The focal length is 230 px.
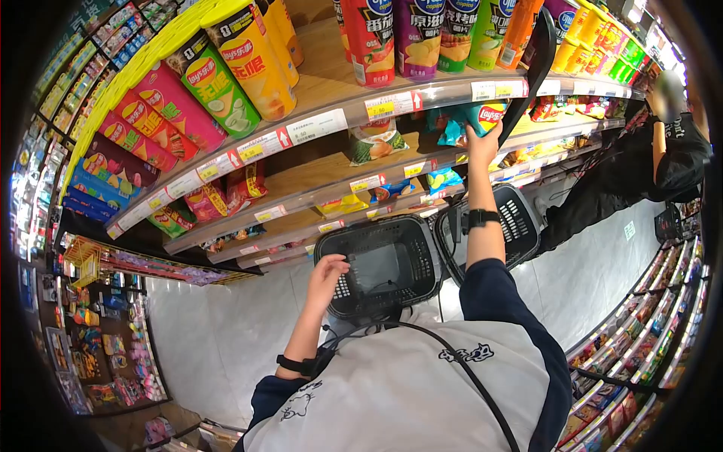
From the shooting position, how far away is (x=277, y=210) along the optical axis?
1.984ft

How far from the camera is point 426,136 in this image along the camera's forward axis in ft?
1.954

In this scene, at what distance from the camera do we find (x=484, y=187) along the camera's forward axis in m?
0.400

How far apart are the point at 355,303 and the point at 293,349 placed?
864 mm

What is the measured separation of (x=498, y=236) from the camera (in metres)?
0.363

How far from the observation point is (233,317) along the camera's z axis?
137.2 centimetres

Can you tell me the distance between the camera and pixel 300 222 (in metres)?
0.854

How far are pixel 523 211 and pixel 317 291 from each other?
3.498ft

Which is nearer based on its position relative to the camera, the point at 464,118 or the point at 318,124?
the point at 318,124

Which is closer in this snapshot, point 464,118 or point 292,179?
point 464,118

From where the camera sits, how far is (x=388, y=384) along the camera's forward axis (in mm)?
200

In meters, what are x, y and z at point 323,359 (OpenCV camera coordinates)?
(-0.064, 0.219, 0.299)

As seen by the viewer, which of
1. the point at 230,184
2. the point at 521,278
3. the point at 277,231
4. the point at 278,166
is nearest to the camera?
the point at 230,184

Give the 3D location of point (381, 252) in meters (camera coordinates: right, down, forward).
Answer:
(0.097, 0.214, 1.312)

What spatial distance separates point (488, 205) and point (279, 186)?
1.700 feet

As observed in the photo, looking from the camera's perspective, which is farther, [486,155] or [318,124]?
[486,155]

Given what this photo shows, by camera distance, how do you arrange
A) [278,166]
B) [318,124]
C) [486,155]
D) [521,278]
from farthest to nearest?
[521,278] > [278,166] > [486,155] > [318,124]

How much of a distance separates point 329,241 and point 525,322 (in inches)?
36.67

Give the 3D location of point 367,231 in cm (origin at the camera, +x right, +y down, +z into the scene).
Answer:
(1.1, 7.8, 109.4)

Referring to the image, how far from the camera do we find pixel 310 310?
37.4 cm

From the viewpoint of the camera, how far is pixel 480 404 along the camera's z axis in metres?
0.127

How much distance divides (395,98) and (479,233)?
0.886 feet

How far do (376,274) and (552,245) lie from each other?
1.018 metres
